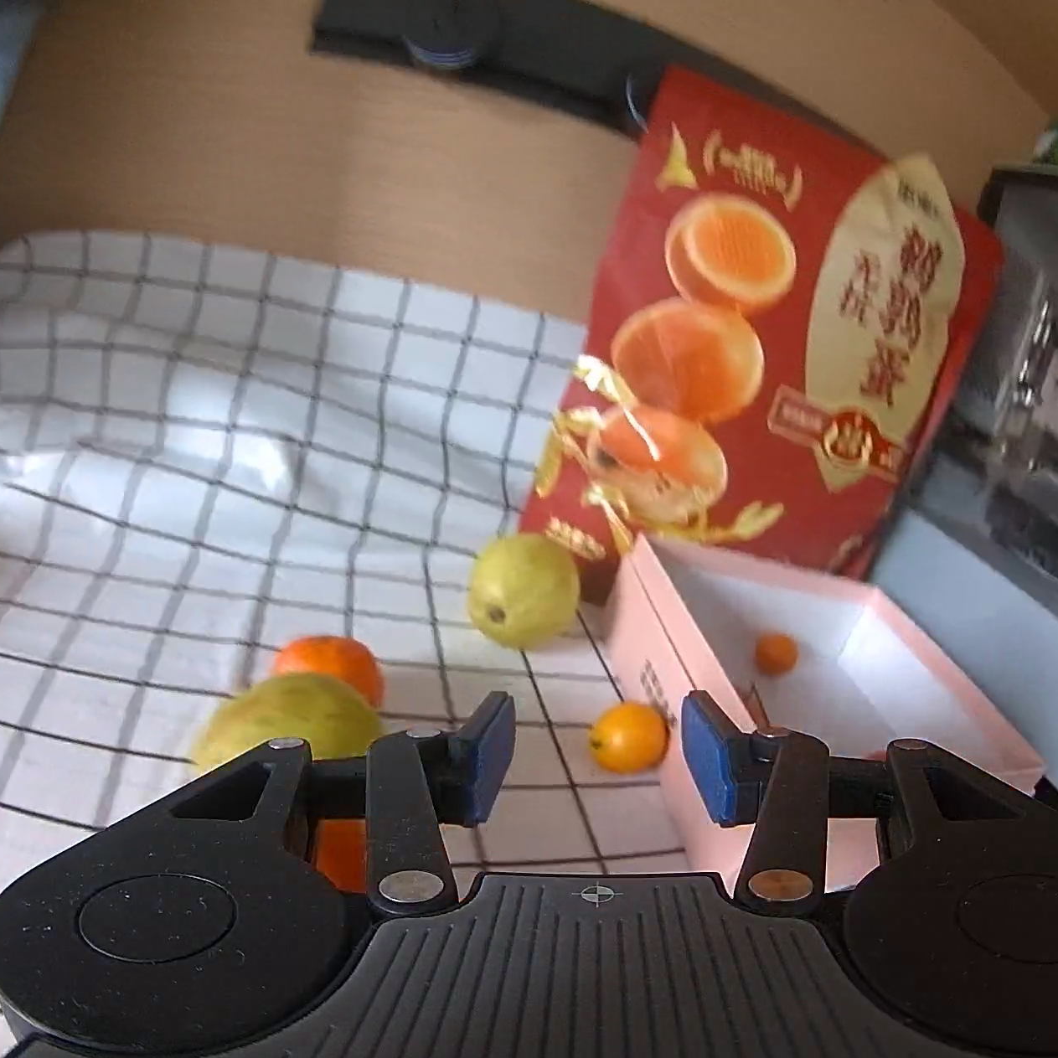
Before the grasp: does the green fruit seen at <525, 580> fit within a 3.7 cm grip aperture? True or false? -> false
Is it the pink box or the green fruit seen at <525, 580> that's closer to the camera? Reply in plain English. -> That would be the green fruit.
